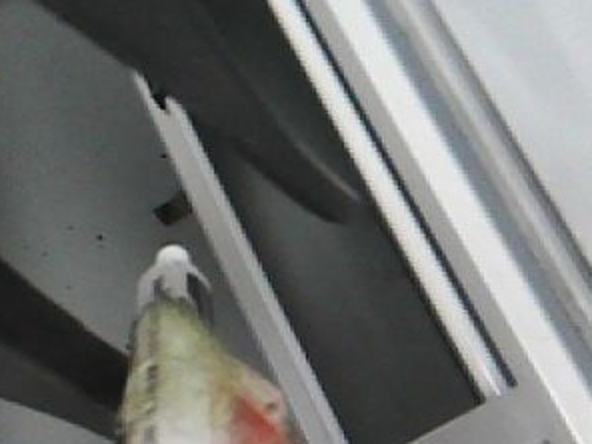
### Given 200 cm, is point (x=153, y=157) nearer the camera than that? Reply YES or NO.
YES

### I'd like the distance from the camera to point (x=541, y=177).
about 29.2 cm

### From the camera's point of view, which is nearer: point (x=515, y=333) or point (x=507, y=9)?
point (x=507, y=9)

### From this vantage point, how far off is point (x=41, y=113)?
about 123.9 cm

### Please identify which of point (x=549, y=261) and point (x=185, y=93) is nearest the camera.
point (x=185, y=93)

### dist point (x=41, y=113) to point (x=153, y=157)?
about 15.6 cm

